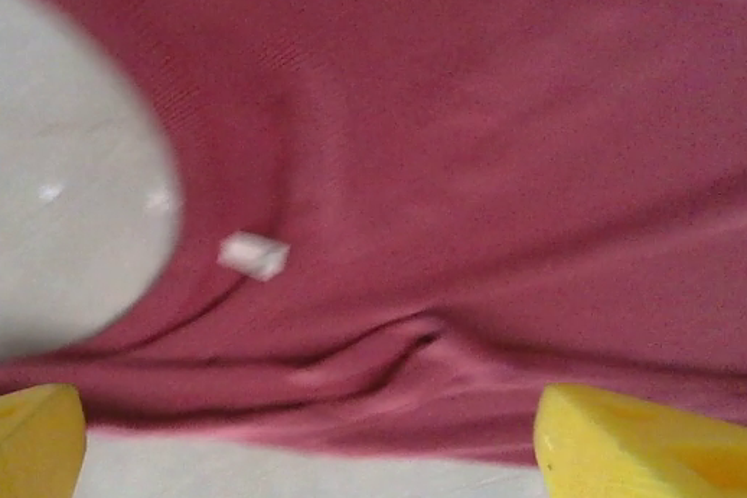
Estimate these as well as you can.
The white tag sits 20.4 cm from the camera.
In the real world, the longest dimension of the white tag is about 2.5 cm.
